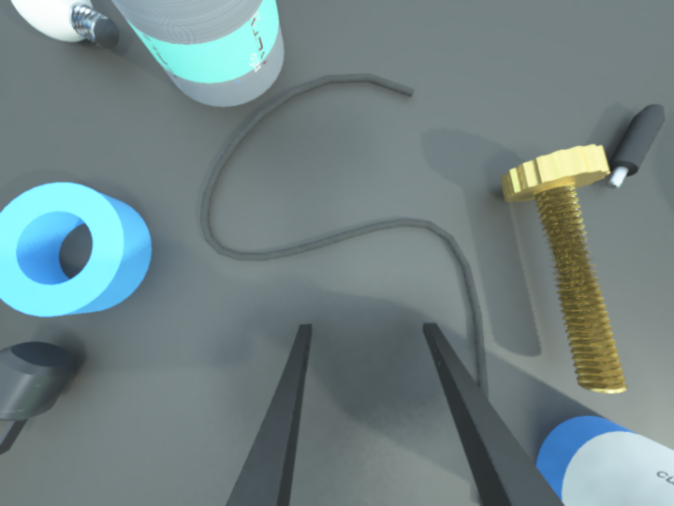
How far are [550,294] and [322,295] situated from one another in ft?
0.38

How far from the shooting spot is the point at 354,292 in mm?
140

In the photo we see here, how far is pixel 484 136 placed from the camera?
15.2cm

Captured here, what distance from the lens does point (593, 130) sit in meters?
0.15

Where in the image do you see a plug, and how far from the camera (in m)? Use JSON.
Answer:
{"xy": [635, 144], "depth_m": 0.141}

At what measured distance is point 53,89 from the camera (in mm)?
149

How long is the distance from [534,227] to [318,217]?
112mm

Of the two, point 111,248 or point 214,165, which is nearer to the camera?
point 111,248

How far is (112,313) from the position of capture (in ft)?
0.45

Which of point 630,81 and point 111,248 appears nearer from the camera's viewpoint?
point 111,248

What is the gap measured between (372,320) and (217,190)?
0.10 meters

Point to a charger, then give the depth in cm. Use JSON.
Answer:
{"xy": [30, 383], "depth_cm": 11.1}

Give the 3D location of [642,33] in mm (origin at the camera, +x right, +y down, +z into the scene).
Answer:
(176, -126, 162)

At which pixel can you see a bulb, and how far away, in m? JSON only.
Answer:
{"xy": [69, 21], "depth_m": 0.133}

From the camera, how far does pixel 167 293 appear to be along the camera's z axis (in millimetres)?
138

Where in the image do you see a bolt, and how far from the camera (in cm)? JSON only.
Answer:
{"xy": [576, 280], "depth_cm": 11.9}

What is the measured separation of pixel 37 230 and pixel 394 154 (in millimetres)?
171

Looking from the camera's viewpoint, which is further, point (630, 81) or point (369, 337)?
point (630, 81)

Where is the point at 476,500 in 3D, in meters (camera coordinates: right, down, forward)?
(0.064, 0.114, 0.129)

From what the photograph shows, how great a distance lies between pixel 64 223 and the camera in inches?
5.27

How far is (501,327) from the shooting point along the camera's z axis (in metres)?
0.14
